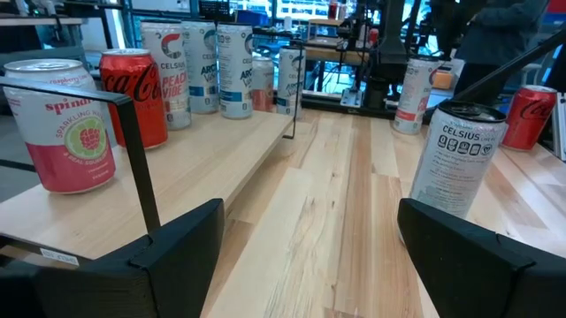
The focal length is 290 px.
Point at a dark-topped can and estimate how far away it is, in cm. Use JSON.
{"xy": [535, 98], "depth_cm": 52.8}
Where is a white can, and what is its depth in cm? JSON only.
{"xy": [162, 39], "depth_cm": 38.0}
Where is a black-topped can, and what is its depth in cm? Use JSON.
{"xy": [469, 127], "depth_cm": 23.9}
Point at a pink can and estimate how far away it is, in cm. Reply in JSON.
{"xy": [59, 122], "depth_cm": 23.9}
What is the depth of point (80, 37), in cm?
283.1
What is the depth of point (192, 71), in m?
0.479
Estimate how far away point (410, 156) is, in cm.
53.0
